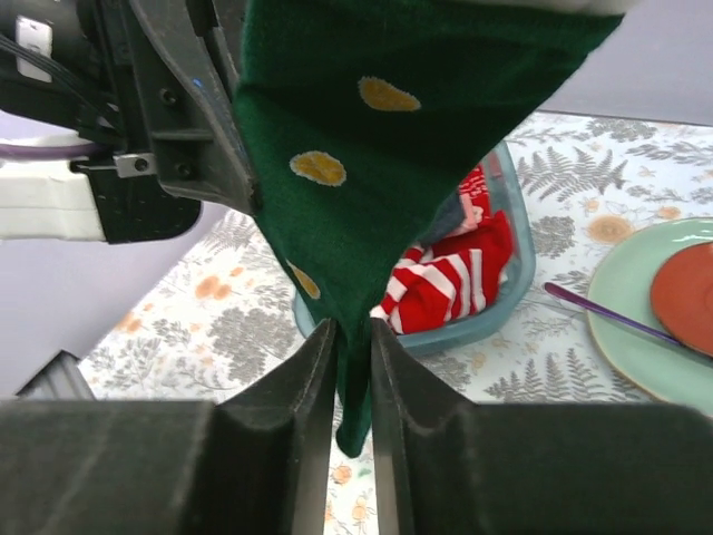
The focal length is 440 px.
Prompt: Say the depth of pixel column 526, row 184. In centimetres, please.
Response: 55.6 centimetres

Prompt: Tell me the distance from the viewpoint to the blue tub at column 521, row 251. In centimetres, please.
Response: 40.9 centimetres

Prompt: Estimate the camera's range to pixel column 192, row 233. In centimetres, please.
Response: 81.2 centimetres

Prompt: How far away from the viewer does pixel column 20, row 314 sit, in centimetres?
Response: 67.4 centimetres

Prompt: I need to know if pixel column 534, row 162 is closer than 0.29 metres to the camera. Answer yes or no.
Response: No

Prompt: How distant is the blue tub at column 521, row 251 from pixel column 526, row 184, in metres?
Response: 0.184 metres

